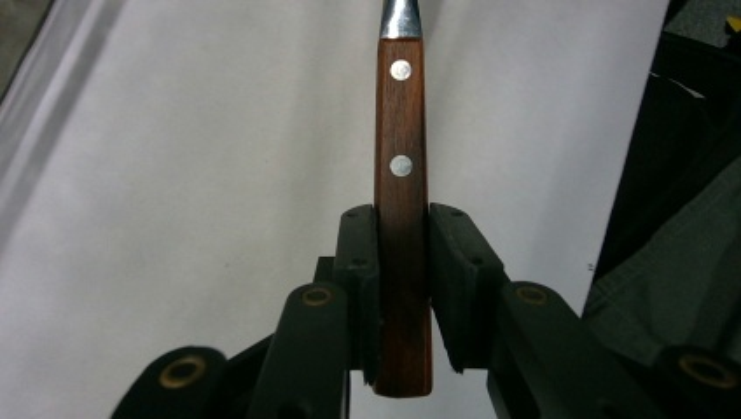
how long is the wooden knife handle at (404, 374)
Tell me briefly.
In real life, the wooden knife handle at (404, 374) is about 83 mm long.
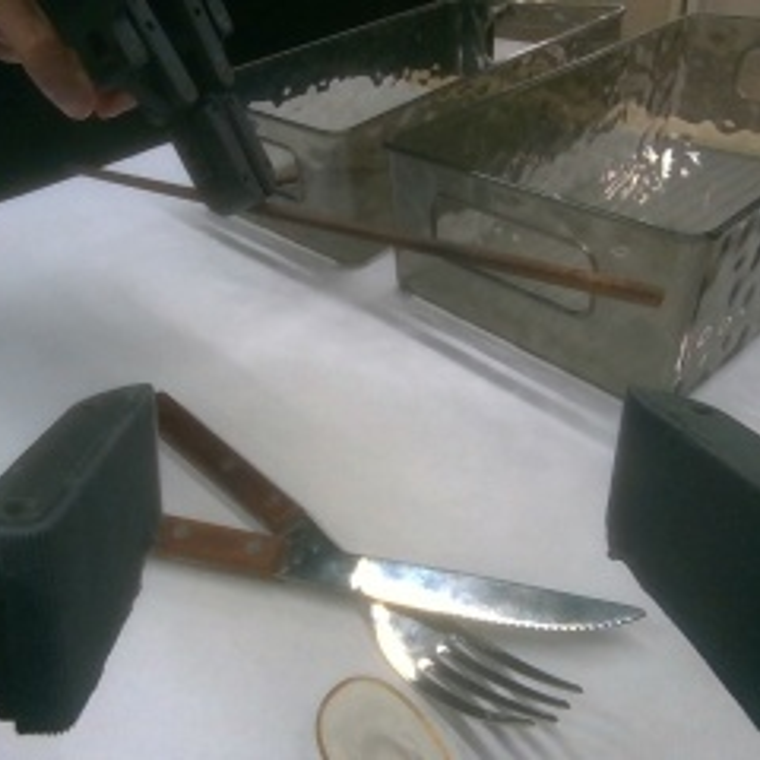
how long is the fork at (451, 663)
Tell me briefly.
In real life, the fork at (451, 663) is about 54 mm long.
